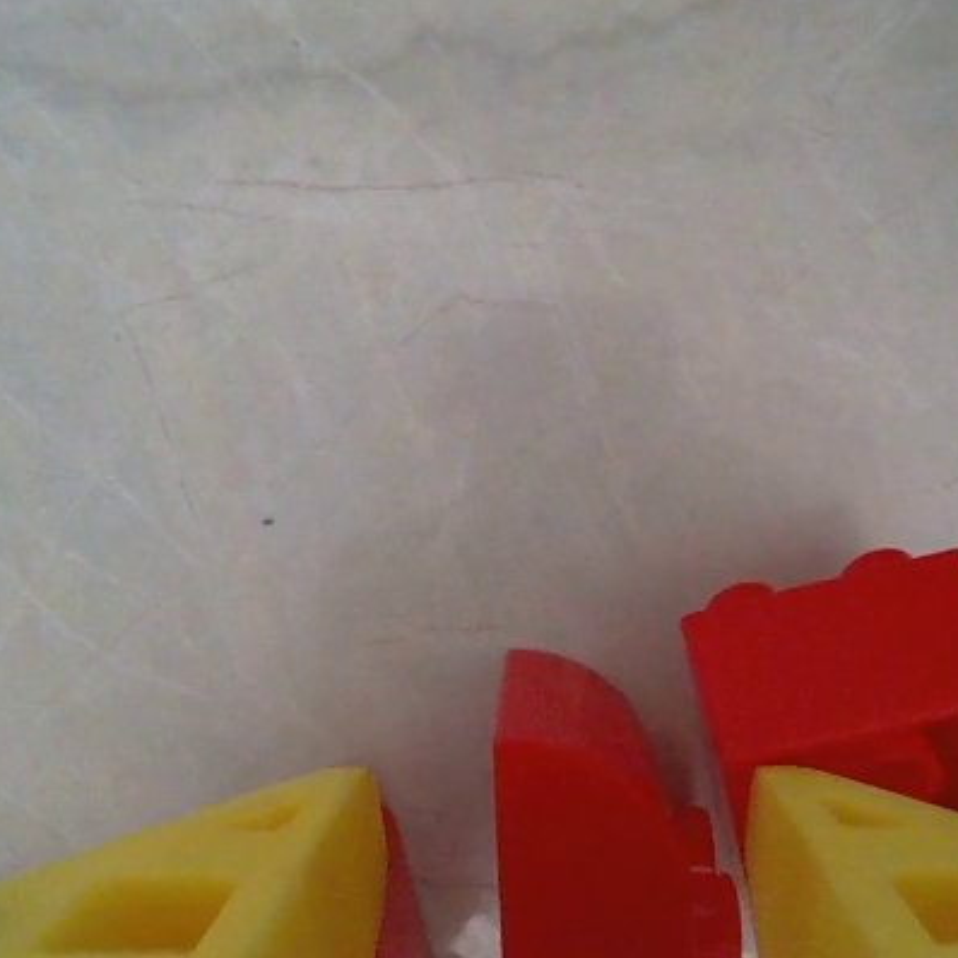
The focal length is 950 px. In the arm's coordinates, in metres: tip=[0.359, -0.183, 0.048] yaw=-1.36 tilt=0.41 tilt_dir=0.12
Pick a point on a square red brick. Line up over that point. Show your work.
Square red brick: at (867, 675)
Where the gripper would land: (560, 817)
Error right in the image ≈ 0.030 m
Error up in the image ≈ 0.014 m
Image right, in the arm's axes = (cos(yaw), sin(yaw)) = (cos(-1.36), sin(-1.36)) = (0.209, -0.978)
Image up, in the arm's axes = (-sin(yaw), cos(yaw)) = (0.978, 0.209)
Move = error right × image right + error up × image up = 0.030 × (0.209, -0.978) + 0.014 × (0.978, 0.209) = (0.020, -0.026) m
Goal = tip + move = (0.359, -0.183) + (0.020, -0.026) = (0.379, -0.209) m
Length of the move = √(0.020² + (-0.026)²) = 0.033 m
Lined up to begin with (within 0.02 m)? 0.033 ≥ 0.02, so no
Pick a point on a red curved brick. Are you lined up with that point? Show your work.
Red curved brick: at (602, 831)
Where the gripper would land: (560, 817)
Error right in the image ≈ 0.004 m
Error up in the image ≈ 0.000 m
Image right, in the arm's axes = (cos(yaw), sin(yaw)) = (cos(-1.36), sin(-1.36)) = (0.209, -0.978)
Image up, in the arm's axes = (-sin(yaw), cos(yaw)) = (0.978, 0.209)
Move = error right × image right + error up × image up = 0.004 × (0.209, -0.978) + 0.000 × (0.978, 0.209) = (0.001, -0.004) m
Goal = tip + move = (0.359, -0.183) + (0.001, -0.004) = (0.360, -0.187) m
Length of the move = √(0.001² + (-0.004)²) = 0.004 m
Lined up (within 0.02 m)? 0.004 < 0.02, so yes
